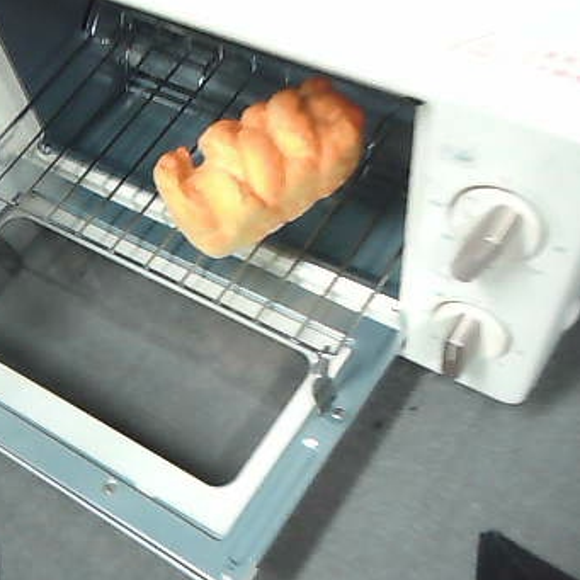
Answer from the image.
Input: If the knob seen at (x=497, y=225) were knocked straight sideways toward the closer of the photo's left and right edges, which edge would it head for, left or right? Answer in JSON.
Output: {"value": "right"}
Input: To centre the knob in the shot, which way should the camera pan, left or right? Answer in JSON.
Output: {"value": "right"}
